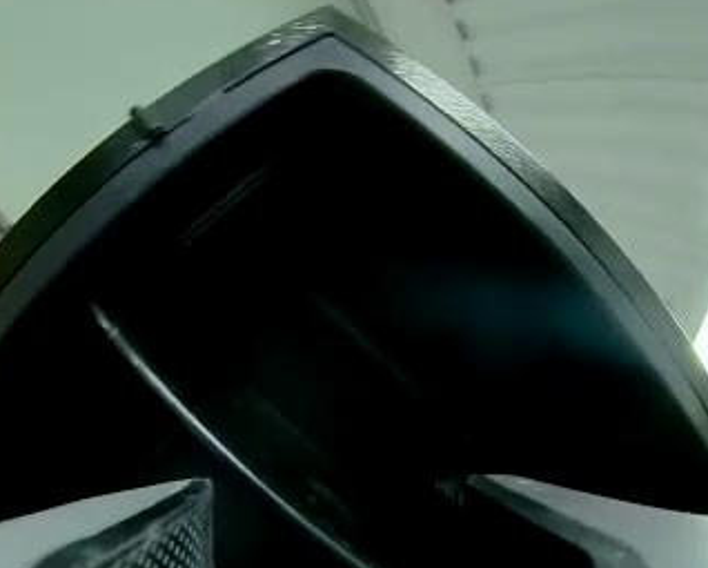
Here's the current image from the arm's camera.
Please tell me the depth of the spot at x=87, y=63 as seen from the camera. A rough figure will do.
Maybe 102 cm.

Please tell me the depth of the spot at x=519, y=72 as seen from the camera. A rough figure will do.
Maybe 166 cm.

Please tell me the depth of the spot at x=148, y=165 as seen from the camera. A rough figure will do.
Maybe 12 cm.

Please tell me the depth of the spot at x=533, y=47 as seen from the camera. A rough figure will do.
Maybe 150 cm.

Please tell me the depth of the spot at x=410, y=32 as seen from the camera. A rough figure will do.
Maybe 167 cm.

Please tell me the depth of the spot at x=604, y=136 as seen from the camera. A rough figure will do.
Maybe 155 cm.

